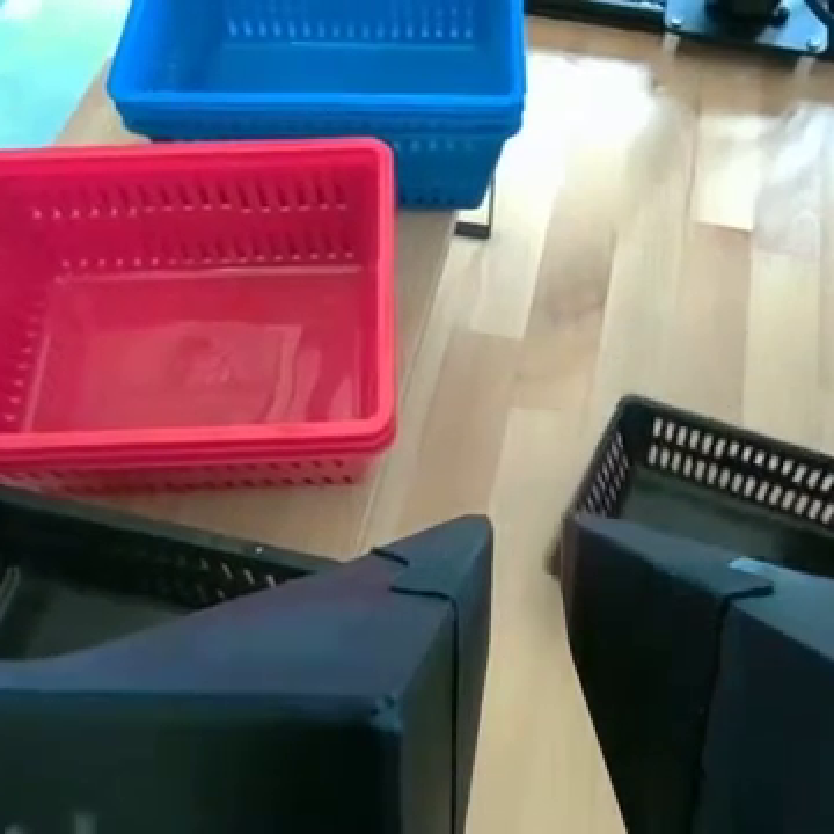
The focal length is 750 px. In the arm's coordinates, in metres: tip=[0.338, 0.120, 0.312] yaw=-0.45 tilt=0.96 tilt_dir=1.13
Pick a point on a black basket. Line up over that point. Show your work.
Black basket: pixel (689, 476)
Spot straight below the gripper: (480, 830)
Offset right in the picture ≈ 0.128 m
Offset up in the picture ≈ 0.187 m
Picture right, in the arm's axes = (cos(yaw), sin(yaw)) = (cos(-0.45), sin(-0.45)) = (0.900, -0.435)
Picture up, in the arm's axes = (-sin(yaw), cos(yaw)) = (0.435, 0.900)
Move = offset right * picture right + offset up * picture up = 0.128 * (0.900, -0.435) + 0.187 * (0.435, 0.900) = (0.197, 0.113) m
Goal = tip + move = (0.338, 0.120) + (0.197, 0.113) = (0.535, 0.233) m
Distance to move = sqrt(0.197^2 + 0.113^2) = 0.227 m
Lined up to begin with (within 0.02 m)? 0.227 >= 0.02, so no
